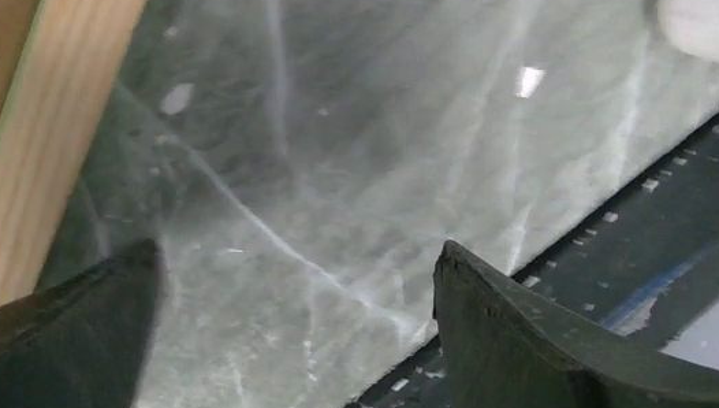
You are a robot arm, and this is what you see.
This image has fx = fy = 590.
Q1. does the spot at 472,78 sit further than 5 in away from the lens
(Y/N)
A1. Y.

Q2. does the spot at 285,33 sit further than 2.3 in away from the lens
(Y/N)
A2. Y.

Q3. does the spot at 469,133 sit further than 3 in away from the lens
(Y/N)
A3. Y.

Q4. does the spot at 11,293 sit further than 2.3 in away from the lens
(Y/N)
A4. Y.

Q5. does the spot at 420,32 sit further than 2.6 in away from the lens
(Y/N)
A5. Y.

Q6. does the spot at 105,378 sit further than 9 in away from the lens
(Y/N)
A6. N.

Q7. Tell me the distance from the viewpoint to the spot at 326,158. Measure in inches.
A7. Around 6 in.

